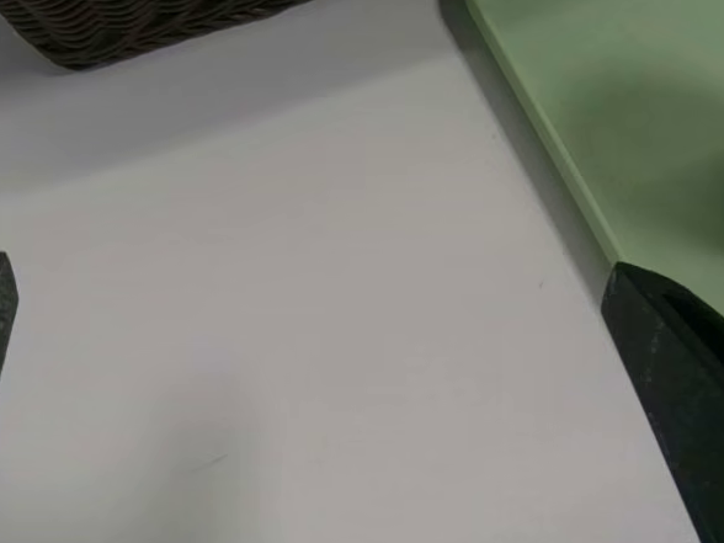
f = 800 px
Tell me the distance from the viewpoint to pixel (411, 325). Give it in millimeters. 274 mm
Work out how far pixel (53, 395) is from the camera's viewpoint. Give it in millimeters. 254 mm
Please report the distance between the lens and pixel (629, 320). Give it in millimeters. 123 mm
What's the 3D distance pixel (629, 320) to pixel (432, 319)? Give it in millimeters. 154 mm
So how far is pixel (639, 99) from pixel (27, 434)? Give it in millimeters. 254 mm
